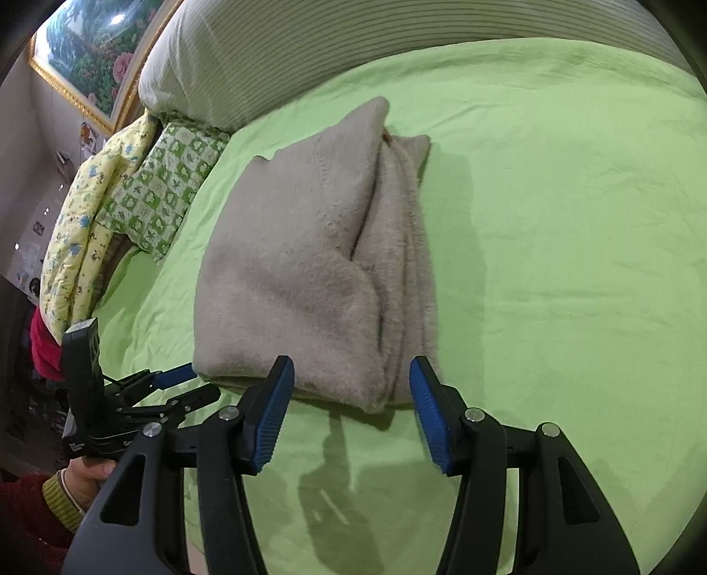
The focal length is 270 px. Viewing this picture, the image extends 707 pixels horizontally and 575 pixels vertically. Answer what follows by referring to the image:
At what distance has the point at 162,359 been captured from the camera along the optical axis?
33.9cm

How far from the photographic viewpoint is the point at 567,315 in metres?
0.128

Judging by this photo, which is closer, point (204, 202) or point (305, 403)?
point (305, 403)

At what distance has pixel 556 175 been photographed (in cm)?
15.7

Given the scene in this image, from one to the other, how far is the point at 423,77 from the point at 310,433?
0.411 m

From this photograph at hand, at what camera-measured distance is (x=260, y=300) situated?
0.189 m

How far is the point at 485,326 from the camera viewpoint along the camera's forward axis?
156mm

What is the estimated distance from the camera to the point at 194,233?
0.456 meters

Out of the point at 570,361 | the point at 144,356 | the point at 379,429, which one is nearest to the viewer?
the point at 570,361

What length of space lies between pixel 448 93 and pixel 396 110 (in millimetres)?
68

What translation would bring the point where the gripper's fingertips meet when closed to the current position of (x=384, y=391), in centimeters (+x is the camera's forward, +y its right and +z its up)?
(1.1, 1.6, -1.6)

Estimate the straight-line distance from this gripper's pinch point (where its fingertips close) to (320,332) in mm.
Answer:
38

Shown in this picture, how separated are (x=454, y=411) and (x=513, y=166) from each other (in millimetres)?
203

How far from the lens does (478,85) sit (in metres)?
0.223

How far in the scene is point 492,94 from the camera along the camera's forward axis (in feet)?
0.692

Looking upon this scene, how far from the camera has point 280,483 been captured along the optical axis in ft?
0.592

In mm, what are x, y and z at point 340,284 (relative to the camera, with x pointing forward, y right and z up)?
(150, -7, 5)

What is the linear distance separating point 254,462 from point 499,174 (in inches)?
9.51

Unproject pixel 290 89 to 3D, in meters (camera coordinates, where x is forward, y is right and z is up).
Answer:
(0.365, -0.107, 0.354)

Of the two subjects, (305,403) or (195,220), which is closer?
(305,403)

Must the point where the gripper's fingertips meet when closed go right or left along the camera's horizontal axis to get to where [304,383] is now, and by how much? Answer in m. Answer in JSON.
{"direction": "left", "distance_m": 0.030}

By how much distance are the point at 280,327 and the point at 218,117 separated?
1.831 ft

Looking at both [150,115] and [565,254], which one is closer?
[565,254]

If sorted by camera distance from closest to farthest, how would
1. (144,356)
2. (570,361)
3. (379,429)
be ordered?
1. (570,361)
2. (379,429)
3. (144,356)

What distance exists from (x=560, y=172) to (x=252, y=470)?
0.263 m

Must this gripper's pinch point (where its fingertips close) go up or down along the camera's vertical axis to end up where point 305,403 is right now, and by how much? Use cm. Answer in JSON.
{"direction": "down", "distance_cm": 4.8}

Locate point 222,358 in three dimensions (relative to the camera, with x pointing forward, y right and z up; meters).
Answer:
(0.194, -0.102, -0.050)
